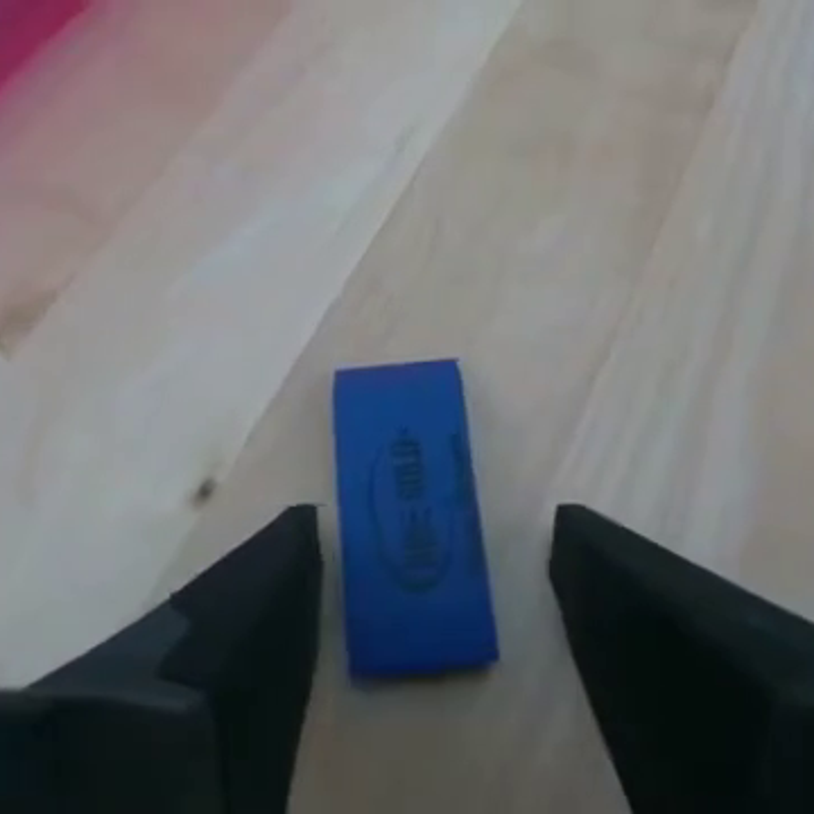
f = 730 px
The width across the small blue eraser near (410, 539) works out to 1.8 centimeters.
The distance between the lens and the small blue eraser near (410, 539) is 9.7 centimeters.
